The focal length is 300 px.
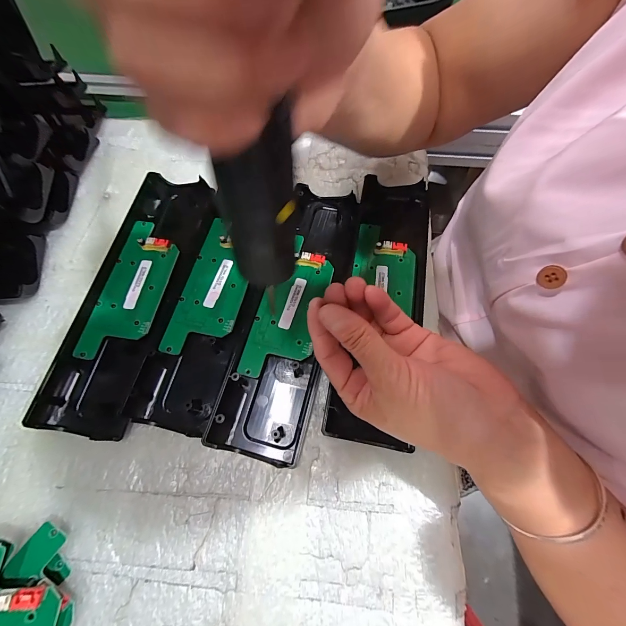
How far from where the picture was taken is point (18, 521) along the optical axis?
208mm

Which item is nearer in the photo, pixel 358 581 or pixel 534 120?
pixel 534 120

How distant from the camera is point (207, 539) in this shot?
0.665 ft

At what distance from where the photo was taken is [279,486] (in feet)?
0.699

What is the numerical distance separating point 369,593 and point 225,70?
0.899ft

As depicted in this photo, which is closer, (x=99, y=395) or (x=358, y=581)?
(x=358, y=581)

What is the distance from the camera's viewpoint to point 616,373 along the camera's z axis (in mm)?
128

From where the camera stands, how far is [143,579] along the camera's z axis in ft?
0.636

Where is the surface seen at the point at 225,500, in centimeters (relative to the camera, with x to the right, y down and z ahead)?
(-6.3, 13.5, 21.2)

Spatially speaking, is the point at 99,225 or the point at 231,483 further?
the point at 99,225

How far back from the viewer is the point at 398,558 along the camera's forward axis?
0.196m

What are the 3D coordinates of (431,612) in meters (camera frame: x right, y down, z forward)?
(0.074, 0.187, 0.185)

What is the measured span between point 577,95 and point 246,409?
26.7 centimetres

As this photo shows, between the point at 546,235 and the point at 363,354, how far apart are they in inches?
4.06

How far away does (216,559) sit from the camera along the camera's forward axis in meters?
0.199

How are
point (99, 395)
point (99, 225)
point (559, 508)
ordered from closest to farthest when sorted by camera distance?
point (559, 508) → point (99, 395) → point (99, 225)

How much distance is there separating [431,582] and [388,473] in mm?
66

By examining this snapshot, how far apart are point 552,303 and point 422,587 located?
0.631 feet

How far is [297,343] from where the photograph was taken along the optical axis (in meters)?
0.244

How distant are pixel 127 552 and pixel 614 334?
0.309 m

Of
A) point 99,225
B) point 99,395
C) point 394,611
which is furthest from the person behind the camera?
point 99,225

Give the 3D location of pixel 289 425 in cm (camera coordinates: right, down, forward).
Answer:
(-1.8, 8.6, 22.6)

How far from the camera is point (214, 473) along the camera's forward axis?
0.218m
